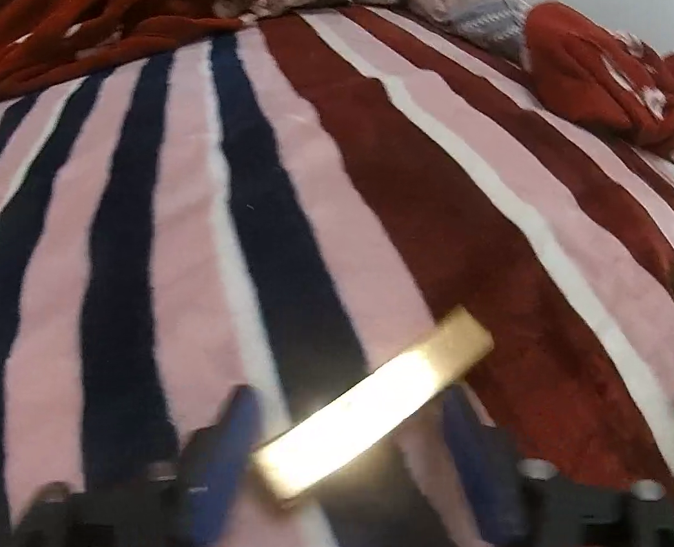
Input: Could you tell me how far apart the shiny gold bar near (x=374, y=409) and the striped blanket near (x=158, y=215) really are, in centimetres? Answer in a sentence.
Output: The Euclidean distance from the shiny gold bar near (x=374, y=409) to the striped blanket near (x=158, y=215) measures 13.4 centimetres.
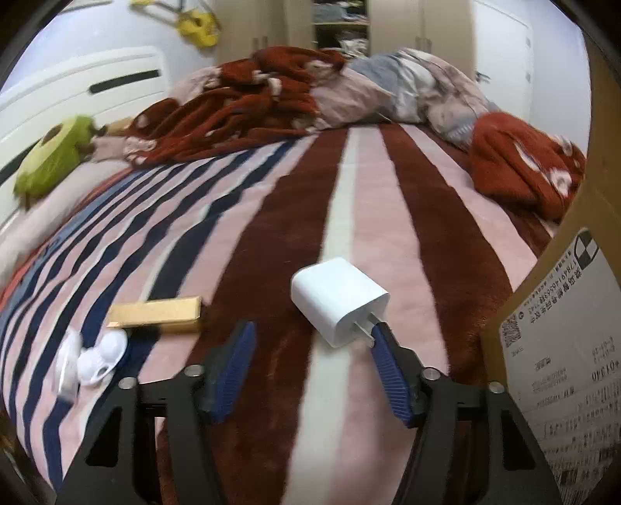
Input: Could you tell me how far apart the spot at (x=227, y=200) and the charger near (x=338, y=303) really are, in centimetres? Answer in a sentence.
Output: The Euclidean distance from the spot at (x=227, y=200) to the charger near (x=338, y=303) measures 21.2 centimetres.
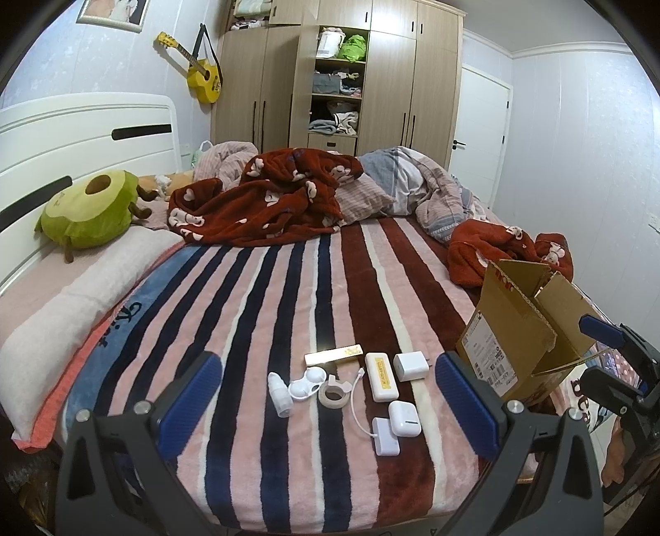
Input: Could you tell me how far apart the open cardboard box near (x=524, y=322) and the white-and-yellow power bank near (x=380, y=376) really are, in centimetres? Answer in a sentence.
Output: The Euclidean distance from the open cardboard box near (x=524, y=322) to the white-and-yellow power bank near (x=380, y=376) measures 21.1 centimetres.
